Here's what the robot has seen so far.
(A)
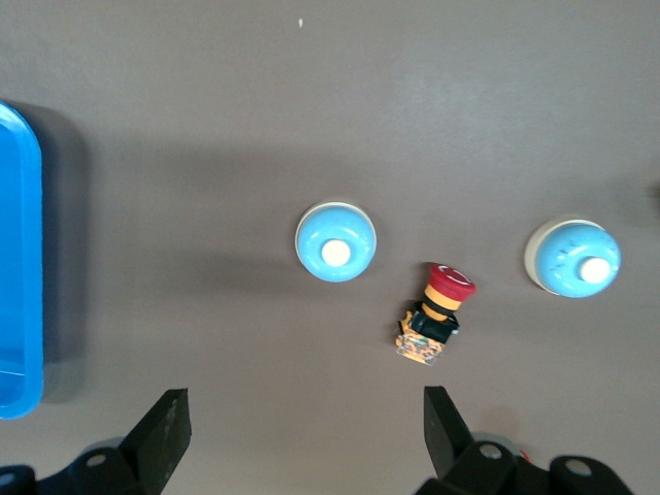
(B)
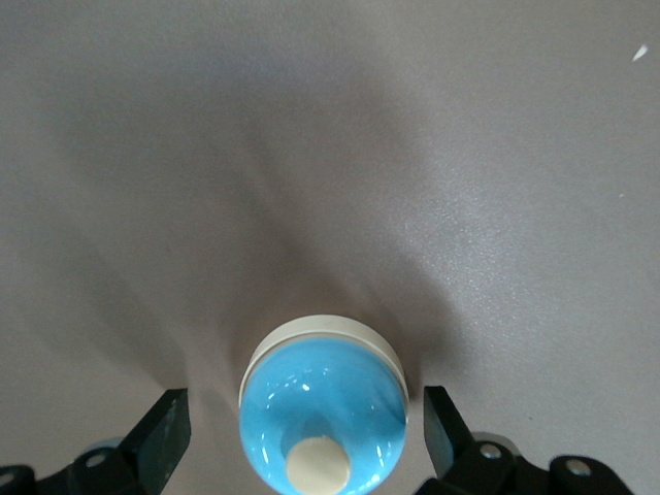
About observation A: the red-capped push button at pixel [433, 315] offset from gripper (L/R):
9.3 centimetres right
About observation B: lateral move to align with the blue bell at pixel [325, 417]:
0.8 centimetres right
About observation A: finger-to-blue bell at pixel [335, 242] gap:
13.7 centimetres
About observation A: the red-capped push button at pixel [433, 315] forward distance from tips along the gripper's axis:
15.2 centimetres
